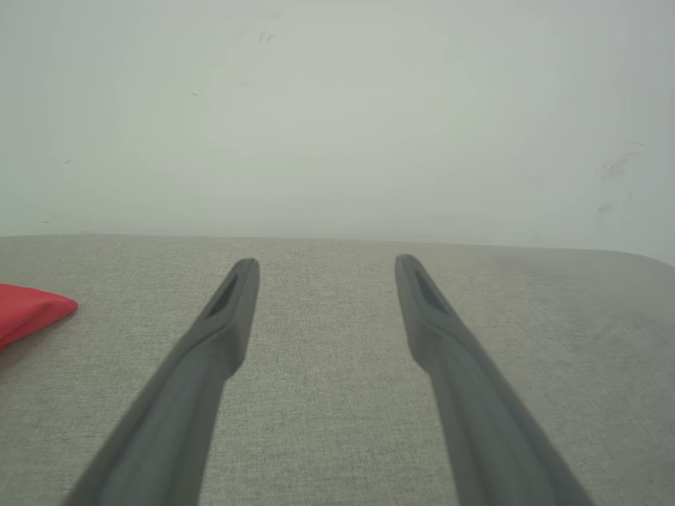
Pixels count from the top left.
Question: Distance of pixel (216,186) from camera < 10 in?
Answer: No.

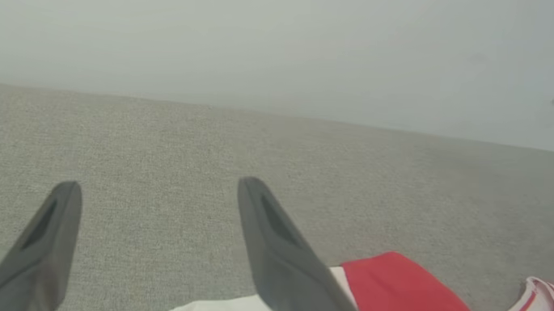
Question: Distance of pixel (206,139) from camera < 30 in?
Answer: Yes.

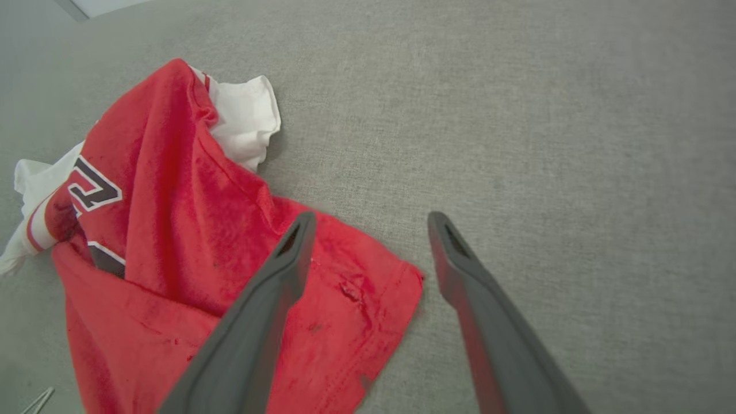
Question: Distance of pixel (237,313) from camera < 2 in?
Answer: No.

